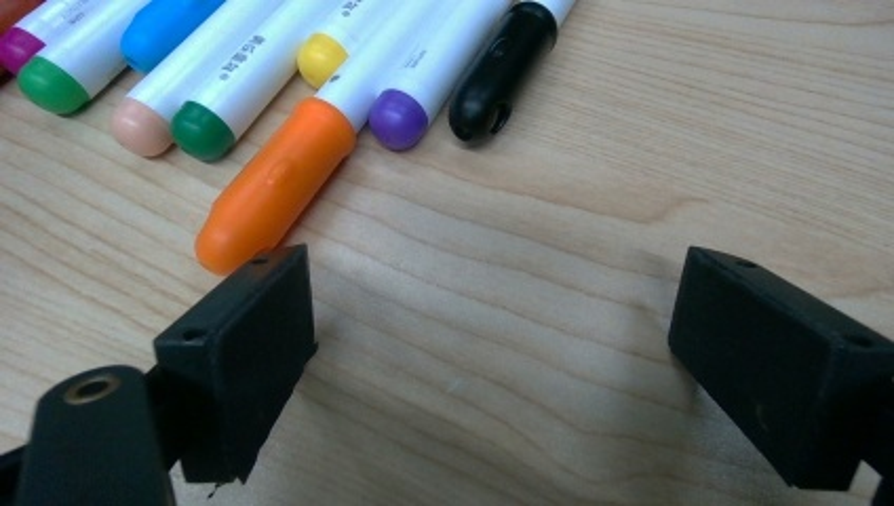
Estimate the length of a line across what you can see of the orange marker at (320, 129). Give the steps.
Physical size: about 1.6 cm
Edge pixels: (296, 108), (347, 152)
Apparent size = sqrt((347 - 296)^2 + (152 - 108)^2) = 67 px
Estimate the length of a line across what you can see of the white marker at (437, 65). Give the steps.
Physical size: about 1.4 cm
Edge pixels: (414, 50), (456, 79)
Apparent size = sqrt((456 - 414)^2 + (79 - 50)^2) = 51 px
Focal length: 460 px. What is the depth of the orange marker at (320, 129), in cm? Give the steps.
Depth = focal length * physical size / apparent size = 460 * 1.6 / 67 = 11.0 cm
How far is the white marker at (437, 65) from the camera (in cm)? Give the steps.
Depth = focal length * physical size / apparent size = 460 * 1.4 / 51 = 12.6 cm
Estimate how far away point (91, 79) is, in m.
0.13
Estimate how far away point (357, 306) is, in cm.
10.7
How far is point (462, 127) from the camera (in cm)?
11.8
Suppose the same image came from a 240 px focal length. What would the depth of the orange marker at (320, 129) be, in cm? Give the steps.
Depth = focal length * physical size / apparent size = 240 * 1.6 / 67 = 5.7 cm
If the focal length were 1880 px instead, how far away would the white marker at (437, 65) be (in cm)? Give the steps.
Depth = focal length * physical size / apparent size = 1880 * 1.4 / 51 = 51.6 cm
